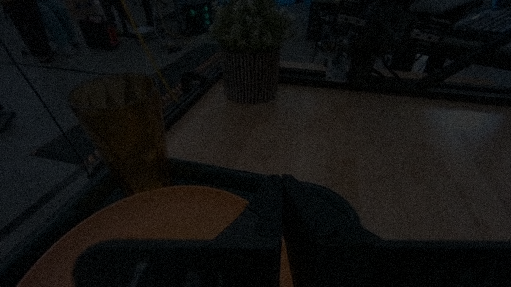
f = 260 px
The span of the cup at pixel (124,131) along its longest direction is 14.0 cm.
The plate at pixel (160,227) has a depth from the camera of 29.9 cm.
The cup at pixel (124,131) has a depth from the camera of 25.9 cm.
